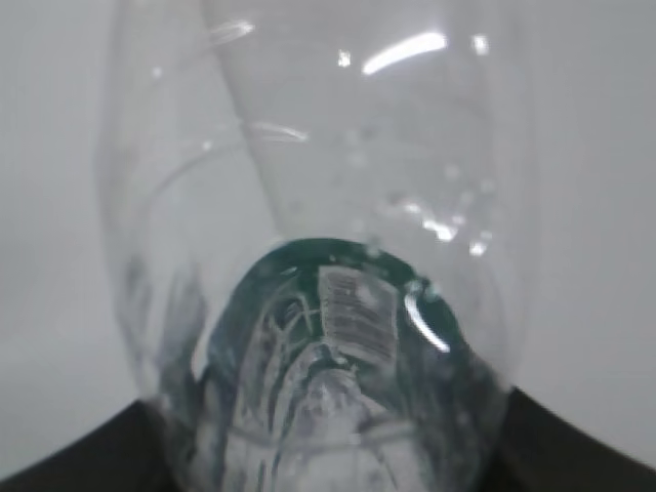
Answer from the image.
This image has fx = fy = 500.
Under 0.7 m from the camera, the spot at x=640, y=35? Yes
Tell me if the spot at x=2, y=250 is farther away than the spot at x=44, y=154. No
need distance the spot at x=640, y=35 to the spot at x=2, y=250 Approx. 0.429 m
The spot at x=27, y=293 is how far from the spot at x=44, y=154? Approx. 0.068 m
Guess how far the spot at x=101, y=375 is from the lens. Approx. 0.228 m
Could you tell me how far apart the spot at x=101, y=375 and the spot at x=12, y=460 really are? Approx. 0.049 m
